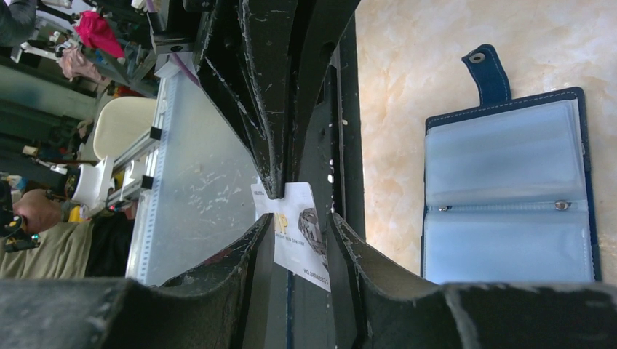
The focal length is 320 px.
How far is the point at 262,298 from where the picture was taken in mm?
98

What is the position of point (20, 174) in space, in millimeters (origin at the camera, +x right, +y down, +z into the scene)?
(-815, -7, 879)

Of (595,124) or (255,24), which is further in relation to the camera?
(595,124)

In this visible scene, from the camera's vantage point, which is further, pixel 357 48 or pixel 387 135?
pixel 357 48

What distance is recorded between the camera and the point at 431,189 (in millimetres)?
248

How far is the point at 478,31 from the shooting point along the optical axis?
260 millimetres

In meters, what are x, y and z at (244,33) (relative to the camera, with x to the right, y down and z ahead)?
(-0.022, -0.050, 0.110)

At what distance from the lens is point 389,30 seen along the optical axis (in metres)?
0.330

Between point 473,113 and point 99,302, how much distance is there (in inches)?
10.48

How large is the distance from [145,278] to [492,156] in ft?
2.047

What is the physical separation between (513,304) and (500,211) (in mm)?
209

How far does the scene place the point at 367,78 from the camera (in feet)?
1.100

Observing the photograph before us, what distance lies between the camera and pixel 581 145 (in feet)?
0.631

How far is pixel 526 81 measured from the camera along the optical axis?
8.89 inches

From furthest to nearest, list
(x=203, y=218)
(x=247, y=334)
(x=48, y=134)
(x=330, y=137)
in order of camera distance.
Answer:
(x=48, y=134)
(x=203, y=218)
(x=330, y=137)
(x=247, y=334)

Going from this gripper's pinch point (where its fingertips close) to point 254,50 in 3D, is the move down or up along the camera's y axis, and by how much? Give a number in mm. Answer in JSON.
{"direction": "up", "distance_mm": 67}

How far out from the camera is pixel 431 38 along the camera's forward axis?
29.0 centimetres

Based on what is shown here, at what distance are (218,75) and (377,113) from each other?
0.655 feet

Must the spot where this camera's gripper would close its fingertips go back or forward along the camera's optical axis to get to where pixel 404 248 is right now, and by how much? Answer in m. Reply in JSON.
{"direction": "forward", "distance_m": 0.113}

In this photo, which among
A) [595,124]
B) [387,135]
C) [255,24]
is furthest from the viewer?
[387,135]

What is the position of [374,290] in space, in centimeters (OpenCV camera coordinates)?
(1.3, 2.3, 6.4)

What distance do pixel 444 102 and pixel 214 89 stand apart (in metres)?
0.195

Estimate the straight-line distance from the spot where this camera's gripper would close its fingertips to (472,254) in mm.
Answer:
139

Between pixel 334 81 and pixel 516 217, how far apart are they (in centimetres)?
24.6

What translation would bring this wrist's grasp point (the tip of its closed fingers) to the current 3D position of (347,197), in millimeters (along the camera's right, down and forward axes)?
(43, 1, 171)

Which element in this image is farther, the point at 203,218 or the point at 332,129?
the point at 203,218

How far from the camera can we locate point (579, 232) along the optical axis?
180 millimetres
